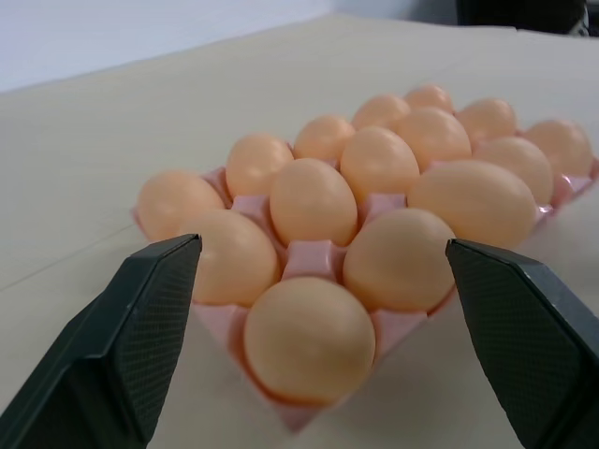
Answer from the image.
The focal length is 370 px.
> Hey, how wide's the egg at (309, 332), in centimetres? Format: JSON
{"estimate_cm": 4.0}
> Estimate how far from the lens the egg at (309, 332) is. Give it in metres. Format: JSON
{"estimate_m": 0.107}
